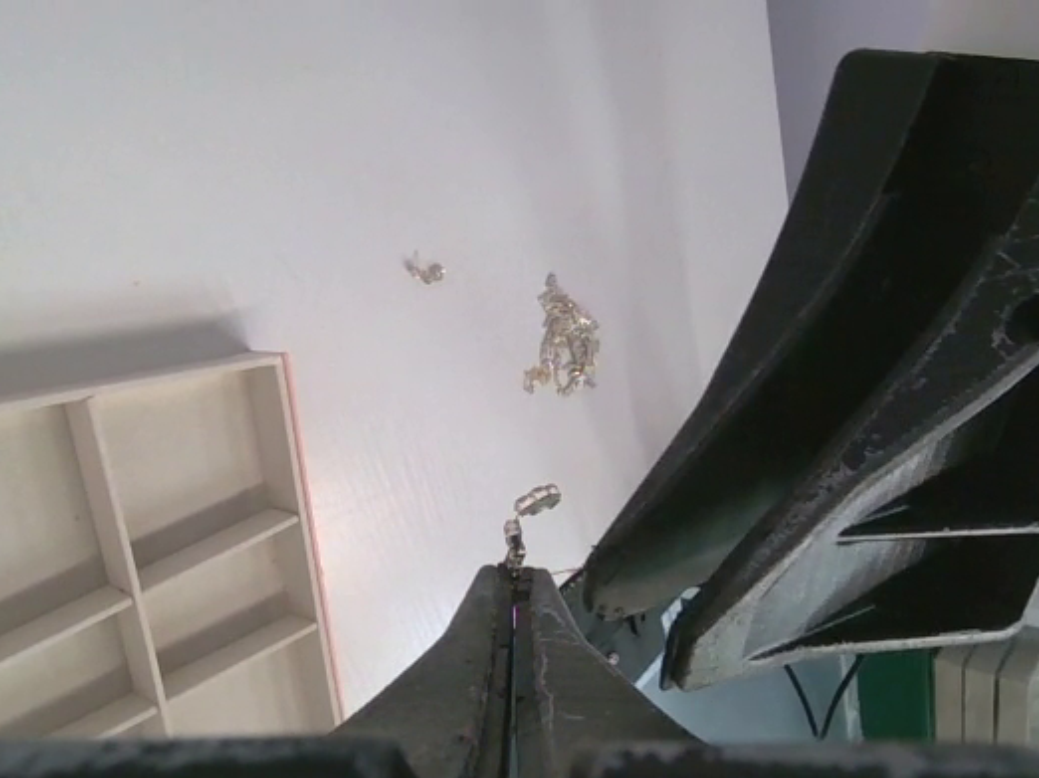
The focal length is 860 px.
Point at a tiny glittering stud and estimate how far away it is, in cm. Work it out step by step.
Position in the image: (570, 347)
Edge pixels: (557, 392), (569, 295)
Span in the image = √((569 - 557)² + (392 - 295)²) = 98 px
True span ≈ 6.4 cm
Depth = focal length × true span / span in the image = 860 × 6.4 / 98 = 56.2 cm
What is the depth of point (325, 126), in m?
0.409
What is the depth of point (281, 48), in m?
0.387
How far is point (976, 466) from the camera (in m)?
0.163
